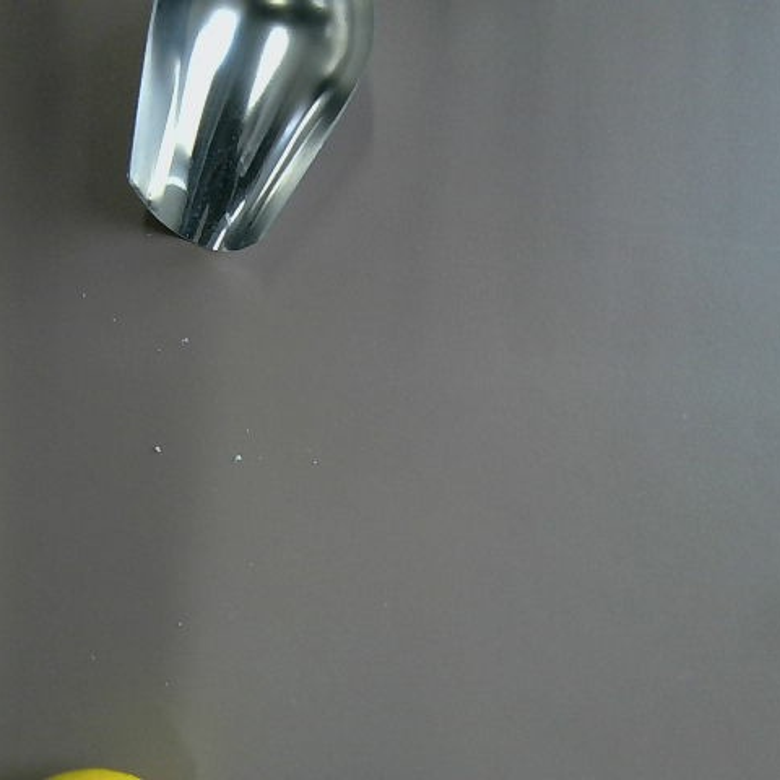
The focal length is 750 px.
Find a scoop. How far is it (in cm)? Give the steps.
Pixel: (247, 80)
Edges: (138, 103), (331, 130)
Size in pixels = √((331 - 138)² + (130 - 103)²) = 195 px
True size ≈ 8.7 cm
Distance = focal length × true size / size in pixels = 750 × 8.7 / 195 = 33.5 cm
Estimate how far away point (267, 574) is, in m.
0.371
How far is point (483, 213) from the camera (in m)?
0.367
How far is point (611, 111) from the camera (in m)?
0.367
